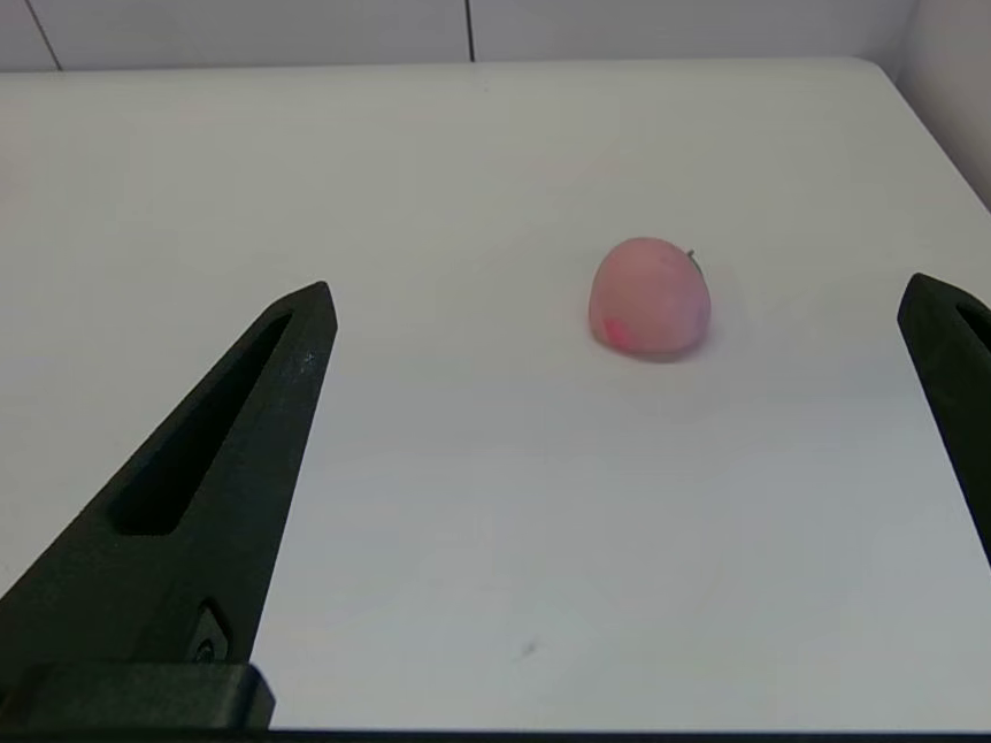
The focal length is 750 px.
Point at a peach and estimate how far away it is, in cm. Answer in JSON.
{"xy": [650, 298], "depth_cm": 37.8}
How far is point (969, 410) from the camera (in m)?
0.102
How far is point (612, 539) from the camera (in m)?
0.324
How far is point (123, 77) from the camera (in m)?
0.749
